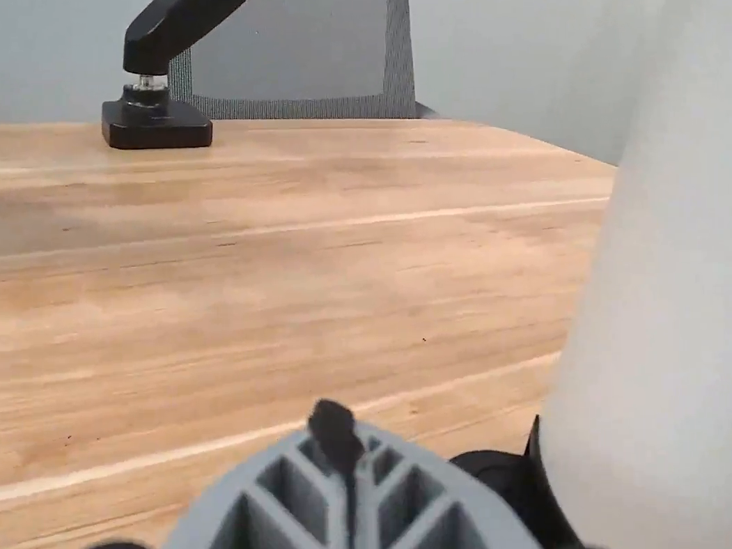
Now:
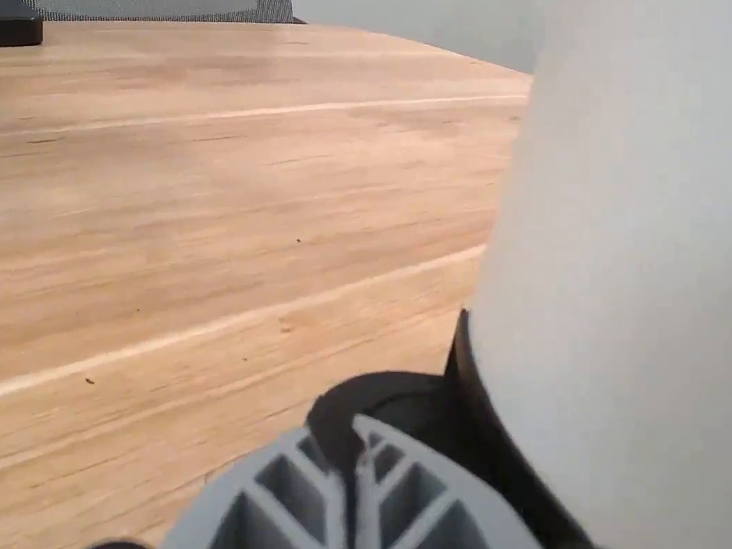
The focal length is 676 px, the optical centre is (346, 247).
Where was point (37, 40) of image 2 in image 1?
[207, 143]
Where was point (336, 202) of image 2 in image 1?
[452, 306]
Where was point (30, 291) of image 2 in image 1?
[235, 372]
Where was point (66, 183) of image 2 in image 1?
[249, 283]
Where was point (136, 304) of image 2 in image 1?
[308, 385]
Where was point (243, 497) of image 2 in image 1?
on the gripper
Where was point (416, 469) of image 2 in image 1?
on the gripper
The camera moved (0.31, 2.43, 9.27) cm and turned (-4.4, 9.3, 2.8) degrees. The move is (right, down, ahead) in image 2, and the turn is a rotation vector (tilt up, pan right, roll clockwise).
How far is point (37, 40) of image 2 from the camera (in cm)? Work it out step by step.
Same point in image 1: (207, 143)
Lens distortion: too large to triangulate
Depth by eye ≈ 52.5 cm
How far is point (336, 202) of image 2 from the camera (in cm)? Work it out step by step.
Same point in image 1: (452, 306)
Lens distortion: small
Corrected for the turn = (452, 306) rotated by (4.4, -9.3, -2.8) degrees = (343, 251)
Disparity in y = 251 - 202 = 49 px
Pixels from centre = 251 - 247 = 4 px
Depth = (focal length · move down - pixels from centre · move ahead) / disparity = (676 · 2.43 - 4 · 9.27) / 49 = (1642.68 - 37.08) / 49 = 1605.6 / 49 = 32.8 cm
